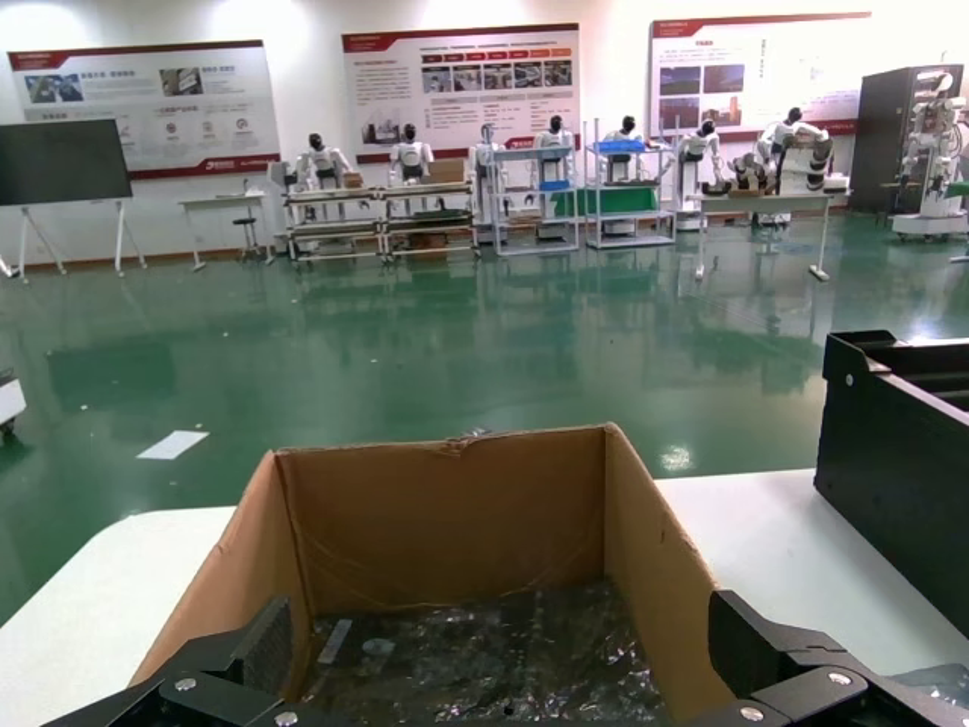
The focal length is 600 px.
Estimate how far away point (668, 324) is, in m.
3.782
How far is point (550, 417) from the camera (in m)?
2.599
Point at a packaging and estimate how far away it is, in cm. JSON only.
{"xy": [379, 529], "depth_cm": 42.9}
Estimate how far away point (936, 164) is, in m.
5.446
